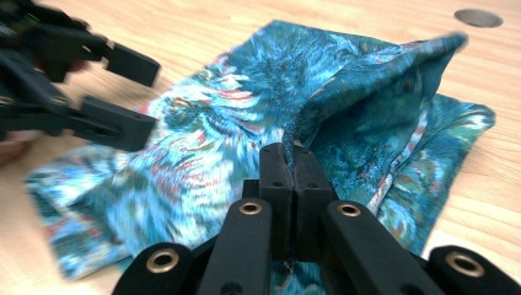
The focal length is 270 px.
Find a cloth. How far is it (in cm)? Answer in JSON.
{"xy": [386, 119], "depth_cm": 17.0}
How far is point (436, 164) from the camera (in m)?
0.16
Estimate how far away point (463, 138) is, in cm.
16.2
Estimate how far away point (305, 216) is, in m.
0.08
